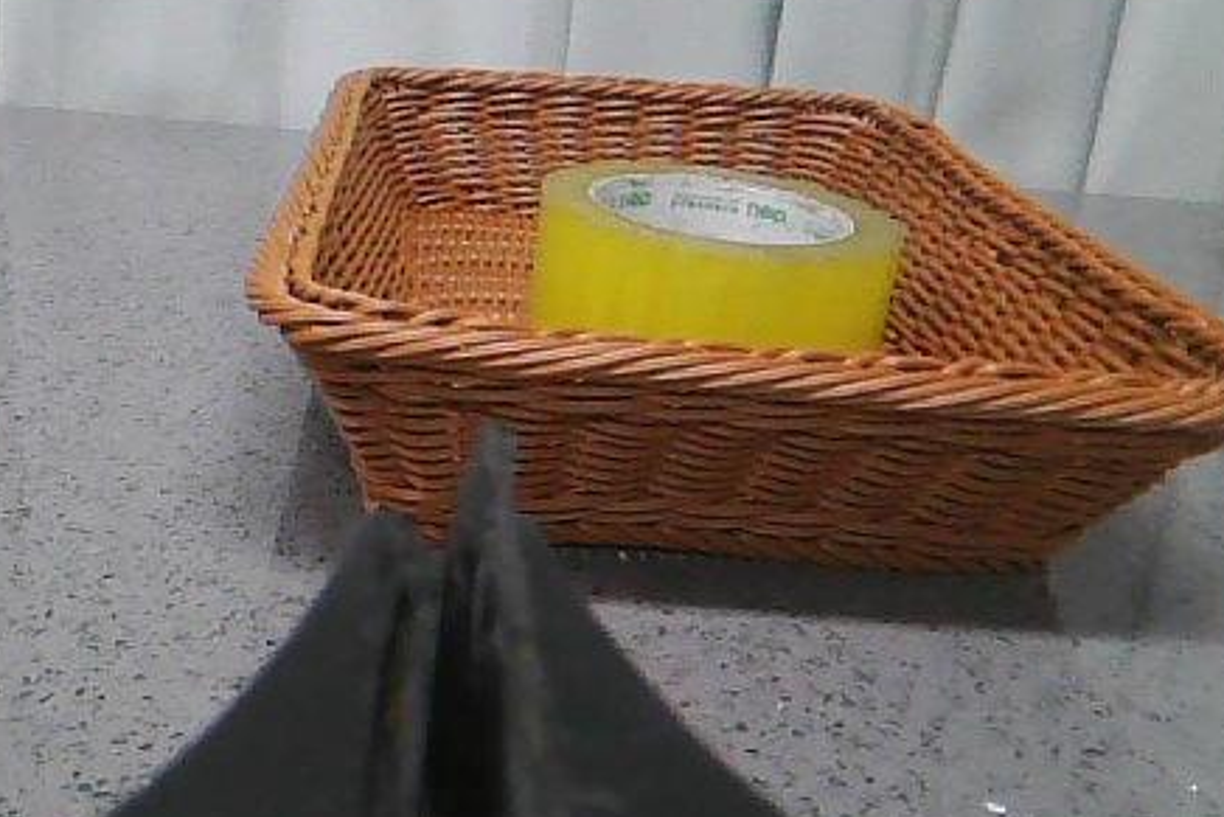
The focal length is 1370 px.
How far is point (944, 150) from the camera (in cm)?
52.3
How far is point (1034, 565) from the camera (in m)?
0.353
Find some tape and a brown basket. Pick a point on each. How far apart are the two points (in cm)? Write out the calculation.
Tape: at (655, 248), depth ≈ 38.1 cm
Brown basket: at (1048, 377), depth ≈ 30.0 cm
Offset across the image ≈ 8.0 cm
Depth offset = 38.1 − 30.0 = 8.1 cm
Distance = √(offset across the image² + depth offset²) = √(8.0² + 8.1²) = 11.4 cm
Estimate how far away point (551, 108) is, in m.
0.602
